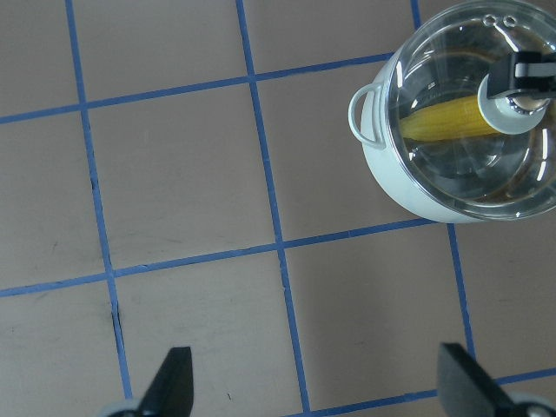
Say which is more distant from the camera: the pot seen at (406, 192) or the spot at (426, 291). spot at (426, 291)
How far off is the spot at (398, 380) from whoever took this picture? Report lengths in cm. Number only. 55.7
What's the z-distance of the spot at (328, 327) from the camera? Report lengths in cm. Number only. 55.8
Camera-to-spot at (414, 360) range? Report lengths in cm. Number only. 55.7
The spot at (70, 44) is less than 77cm from camera, true? yes
